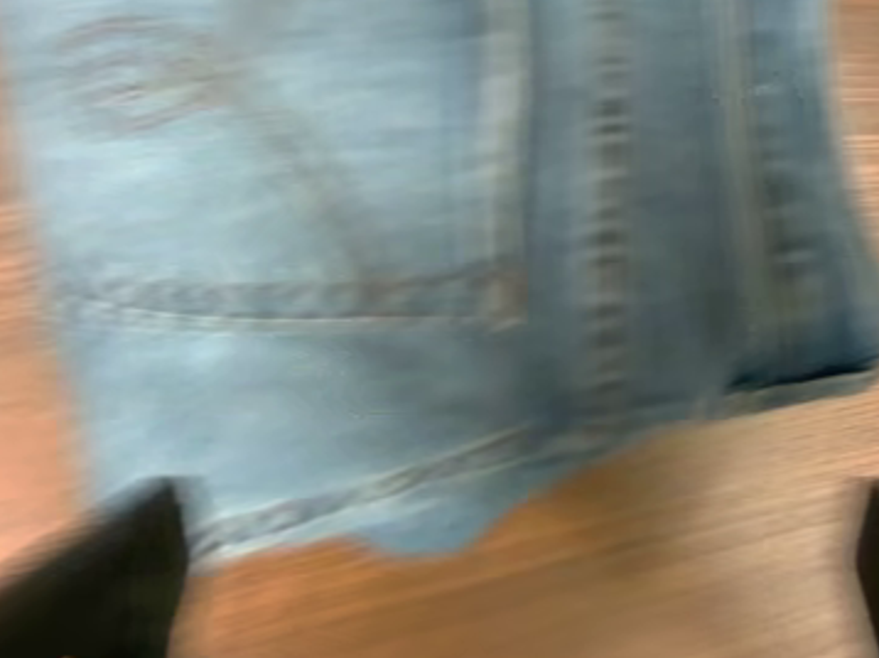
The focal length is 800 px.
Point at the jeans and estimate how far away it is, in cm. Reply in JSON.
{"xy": [411, 28], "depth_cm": 24.4}
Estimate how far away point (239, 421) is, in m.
0.237
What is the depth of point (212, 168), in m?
0.228
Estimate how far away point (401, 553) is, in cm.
27.0
